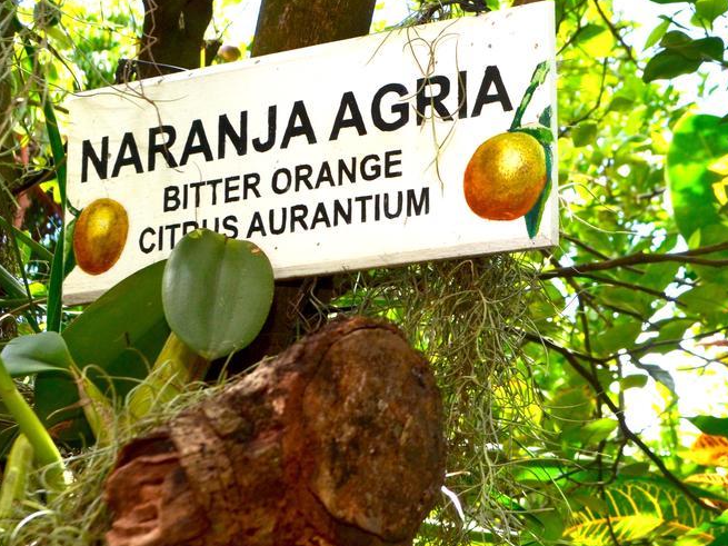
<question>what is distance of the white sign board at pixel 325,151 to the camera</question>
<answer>157 centimeters</answer>
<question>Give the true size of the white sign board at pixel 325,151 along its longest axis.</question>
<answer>41 centimeters</answer>
